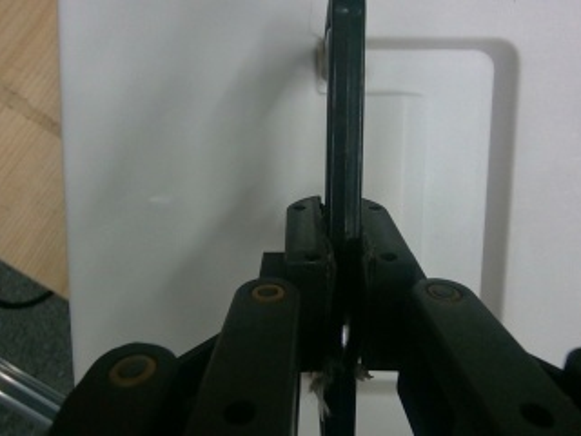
the surface at x=356, y=286 depth (inches)	3.3
which nearer the surface at x=345, y=91 or the surface at x=37, y=407	surface at x=345, y=91
closer to camera (the surface at x=340, y=336 vs the surface at x=503, y=369)	surface at x=503, y=369
farther from lens, the surface at x=59, y=349 or the surface at x=400, y=255	surface at x=59, y=349
